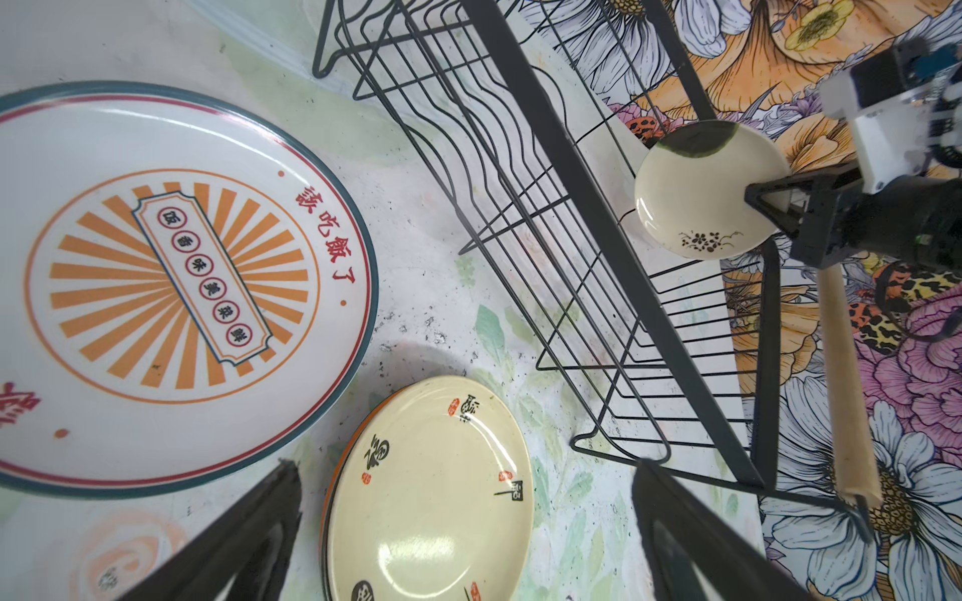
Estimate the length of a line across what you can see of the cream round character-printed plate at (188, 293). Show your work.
Physical span ≈ 17.9 cm
Opposite edges: (188, 92), (188, 485)
Span in pixels = 485 - 92 = 393 px
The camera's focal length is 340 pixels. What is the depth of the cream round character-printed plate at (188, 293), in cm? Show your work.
Depth = focal length × physical span / span in pixels = 340 × 17.9 / 393 = 15.5 cm
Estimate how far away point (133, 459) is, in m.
0.138
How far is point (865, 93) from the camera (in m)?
0.247
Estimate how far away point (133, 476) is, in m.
0.135
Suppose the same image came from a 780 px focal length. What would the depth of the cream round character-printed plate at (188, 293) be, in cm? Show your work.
Depth = focal length × physical span / span in pixels = 780 × 17.9 / 393 = 35.5 cm
